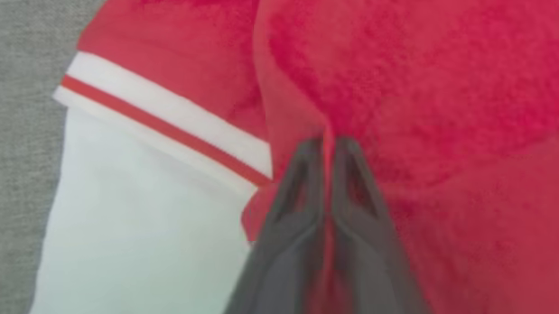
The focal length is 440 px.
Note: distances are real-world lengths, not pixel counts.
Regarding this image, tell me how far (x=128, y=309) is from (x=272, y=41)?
0.286 feet

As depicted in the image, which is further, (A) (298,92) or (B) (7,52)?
(B) (7,52)

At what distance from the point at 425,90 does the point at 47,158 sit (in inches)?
4.44

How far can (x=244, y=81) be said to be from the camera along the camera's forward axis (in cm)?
13.9

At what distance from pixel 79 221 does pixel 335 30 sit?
93 millimetres

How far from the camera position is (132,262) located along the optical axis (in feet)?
0.453

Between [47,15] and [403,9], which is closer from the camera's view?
[403,9]

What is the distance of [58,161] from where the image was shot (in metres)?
0.142

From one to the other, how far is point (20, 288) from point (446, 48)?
14.1 centimetres

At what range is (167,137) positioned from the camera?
142mm

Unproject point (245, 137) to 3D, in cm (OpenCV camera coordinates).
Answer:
(-1.0, -0.6, 13.9)

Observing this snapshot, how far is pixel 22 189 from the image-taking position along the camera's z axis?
0.464 feet

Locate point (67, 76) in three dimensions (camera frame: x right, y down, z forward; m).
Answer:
(-0.063, -0.025, 0.142)

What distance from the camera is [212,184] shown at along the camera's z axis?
0.141 m

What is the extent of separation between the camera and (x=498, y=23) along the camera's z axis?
0.120 metres

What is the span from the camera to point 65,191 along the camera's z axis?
14.1 centimetres

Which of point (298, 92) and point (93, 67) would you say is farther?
point (93, 67)

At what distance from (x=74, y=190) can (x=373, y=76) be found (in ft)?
0.306

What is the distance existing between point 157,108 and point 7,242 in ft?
0.185

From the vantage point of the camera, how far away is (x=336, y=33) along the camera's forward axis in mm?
123

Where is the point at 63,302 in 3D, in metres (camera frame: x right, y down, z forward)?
(-0.061, 0.041, 0.139)
